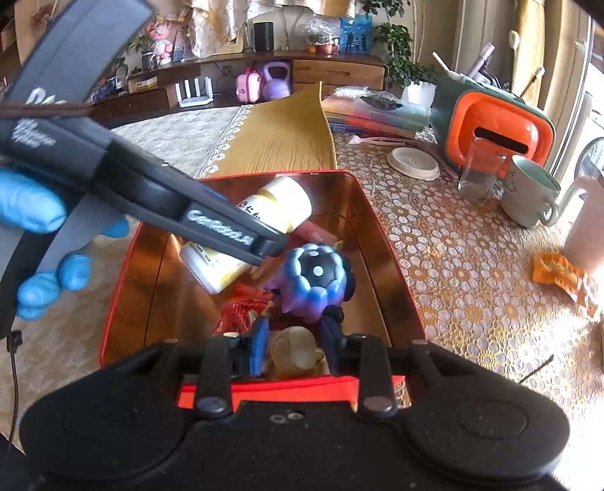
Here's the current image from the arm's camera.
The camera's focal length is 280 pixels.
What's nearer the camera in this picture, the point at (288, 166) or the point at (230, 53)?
The point at (288, 166).
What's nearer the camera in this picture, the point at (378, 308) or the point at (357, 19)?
The point at (378, 308).
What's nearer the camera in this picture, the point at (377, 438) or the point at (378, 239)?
The point at (377, 438).
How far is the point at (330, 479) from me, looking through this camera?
Approx. 3.7 centimetres.
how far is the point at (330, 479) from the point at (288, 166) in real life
Approx. 36.9 centimetres.
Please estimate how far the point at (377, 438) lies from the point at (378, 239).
Approx. 16.8 centimetres.
